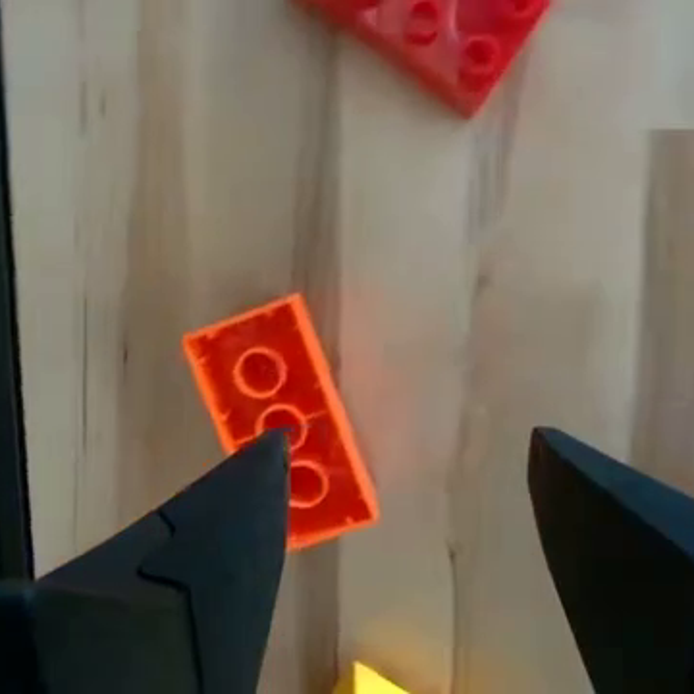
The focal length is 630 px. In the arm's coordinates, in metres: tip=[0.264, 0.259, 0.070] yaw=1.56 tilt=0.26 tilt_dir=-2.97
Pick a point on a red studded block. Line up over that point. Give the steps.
Red studded block: at (453, 39)
Spot straight below the gripper: (405, 384)
Offset right in the picture ≈ 0.012 m
Offset up in the picture ≈ 0.094 m
Picture right, in the arm's axes = (cos(yaw), sin(yaw)) = (cos(1.56), sin(1.56)) = (0.011, 1.000)
Picture up, in the arm's axes = (-sin(yaw), cos(yaw)) = (-1.000, 0.011)
Move = offset right × picture right + offset up × picture up = 0.012 × (0.011, 1.000) + 0.094 × (-1.000, 0.011) = (-0.094, 0.013) m
New position = tip + move = (0.264, 0.259) + (-0.094, 0.013) = (0.170, 0.272) m
Length of the move = √((-0.094)² + 0.013²) = 0.095 m
Lined up before the move (within 0.02 m)? 0.095 ≥ 0.02, so no
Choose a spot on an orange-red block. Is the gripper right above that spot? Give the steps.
Orange-red block: at (257, 359)
Spot straight below the gripper: (405, 384)
Offset right in the picture ≈ -0.038 m
Offset up in the picture ≈ 0.011 m
Picture right, in the arm's axes = (cos(yaw), sin(yaw)) = (cos(1.56), sin(1.56)) = (0.011, 1.000)
Picture up, in the arm's axes = (-sin(yaw), cos(yaw)) = (-1.000, 0.011)
Move = offset right × picture right + offset up × picture up = -0.038 × (0.011, 1.000) + 0.011 × (-1.000, 0.011) = (-0.011, -0.038) m
New position = tip + move = (0.264, 0.259) + (-0.011, -0.038) = (0.253, 0.221) m
Length of the move = √((-0.011)² + (-0.038)²) = 0.040 m
Lined up (within 0.02 m)? 0.040 ≥ 0.02, so no
